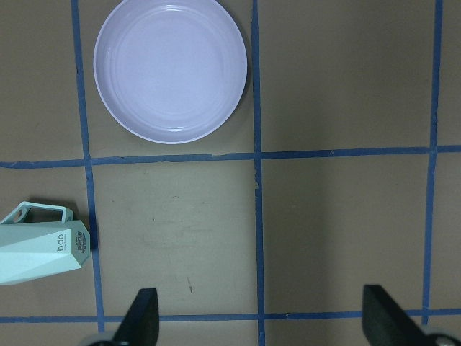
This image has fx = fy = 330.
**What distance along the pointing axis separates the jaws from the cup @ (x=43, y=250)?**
25.3 centimeters more.

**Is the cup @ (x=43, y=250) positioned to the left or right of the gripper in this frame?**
That's left.

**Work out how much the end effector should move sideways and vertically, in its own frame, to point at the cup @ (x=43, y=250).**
You'd move 25.3 centimeters left and 6.8 centimeters down.

